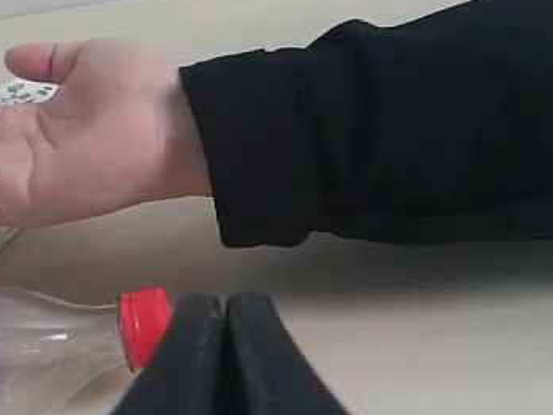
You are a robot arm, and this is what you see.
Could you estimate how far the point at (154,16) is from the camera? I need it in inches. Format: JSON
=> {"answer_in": 25.2}
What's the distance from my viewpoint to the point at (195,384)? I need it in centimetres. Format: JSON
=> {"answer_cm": 9.1}
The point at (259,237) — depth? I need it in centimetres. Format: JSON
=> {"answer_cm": 32.1}
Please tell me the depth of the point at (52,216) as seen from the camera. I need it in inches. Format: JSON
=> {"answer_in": 13.0}
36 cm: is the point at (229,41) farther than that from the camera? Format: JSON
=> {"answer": true}
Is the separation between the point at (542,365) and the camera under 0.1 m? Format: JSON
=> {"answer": false}
